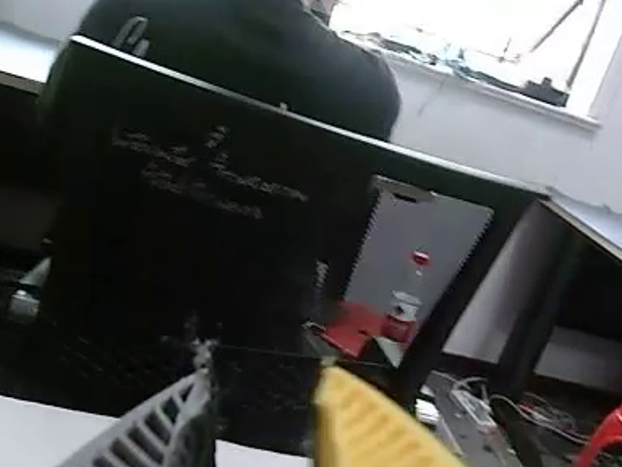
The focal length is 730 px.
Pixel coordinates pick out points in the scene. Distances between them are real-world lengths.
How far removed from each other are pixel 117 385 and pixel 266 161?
0.300 m

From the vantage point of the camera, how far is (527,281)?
217.3 centimetres

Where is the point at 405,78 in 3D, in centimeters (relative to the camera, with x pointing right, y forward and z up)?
(25.2, 195.8, 41.2)

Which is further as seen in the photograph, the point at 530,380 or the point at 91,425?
the point at 530,380

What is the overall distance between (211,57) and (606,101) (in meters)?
1.562

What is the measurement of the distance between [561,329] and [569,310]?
0.091m

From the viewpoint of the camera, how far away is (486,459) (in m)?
1.905

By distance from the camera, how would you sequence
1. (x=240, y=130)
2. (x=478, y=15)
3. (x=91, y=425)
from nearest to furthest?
(x=91, y=425) < (x=240, y=130) < (x=478, y=15)

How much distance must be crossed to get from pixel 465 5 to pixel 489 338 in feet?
3.157

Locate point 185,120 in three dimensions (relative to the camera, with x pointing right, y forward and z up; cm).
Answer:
(-11.7, 67.7, 10.5)

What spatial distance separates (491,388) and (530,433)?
21.6 cm

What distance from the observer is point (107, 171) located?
27.30 inches

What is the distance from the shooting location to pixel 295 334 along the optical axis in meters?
0.798

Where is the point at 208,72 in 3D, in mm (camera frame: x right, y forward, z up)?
(-115, 808, 179)

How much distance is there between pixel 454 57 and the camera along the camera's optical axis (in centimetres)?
200.4

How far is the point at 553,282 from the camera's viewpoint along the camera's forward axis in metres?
2.067

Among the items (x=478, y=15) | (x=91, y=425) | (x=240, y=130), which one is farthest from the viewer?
(x=478, y=15)

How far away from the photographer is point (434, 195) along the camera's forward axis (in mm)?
731

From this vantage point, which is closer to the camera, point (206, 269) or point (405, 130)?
point (206, 269)

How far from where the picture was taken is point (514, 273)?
7.087ft

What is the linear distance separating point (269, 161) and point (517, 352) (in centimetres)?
163.2

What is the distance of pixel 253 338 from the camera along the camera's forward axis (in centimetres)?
79.4

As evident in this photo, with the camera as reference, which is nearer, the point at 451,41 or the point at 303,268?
the point at 303,268
